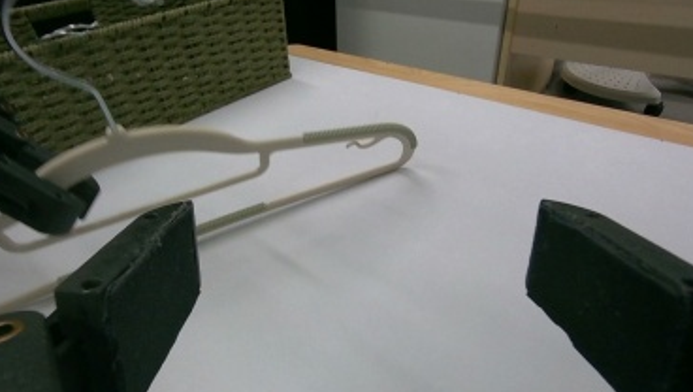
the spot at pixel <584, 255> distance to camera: 8cm
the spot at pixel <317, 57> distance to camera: 66cm
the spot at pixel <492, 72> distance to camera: 150cm
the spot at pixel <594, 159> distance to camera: 36cm
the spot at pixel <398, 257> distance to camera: 28cm
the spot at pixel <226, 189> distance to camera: 35cm
